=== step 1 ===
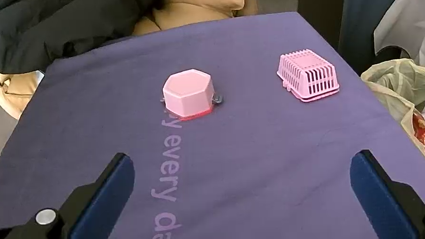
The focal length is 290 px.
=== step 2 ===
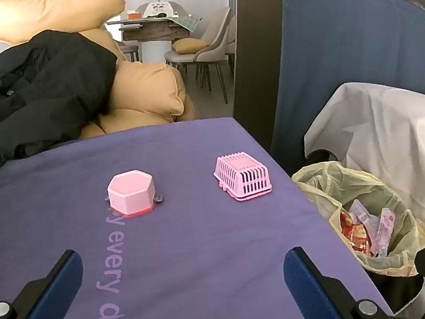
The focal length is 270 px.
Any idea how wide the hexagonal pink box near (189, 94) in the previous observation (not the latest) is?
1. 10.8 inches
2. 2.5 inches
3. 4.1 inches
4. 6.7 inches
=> 2.
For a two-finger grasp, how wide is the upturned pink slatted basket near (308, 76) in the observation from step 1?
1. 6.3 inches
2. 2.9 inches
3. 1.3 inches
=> 2.
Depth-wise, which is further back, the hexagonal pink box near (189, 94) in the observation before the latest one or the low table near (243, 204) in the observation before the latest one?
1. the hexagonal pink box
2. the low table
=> 1.
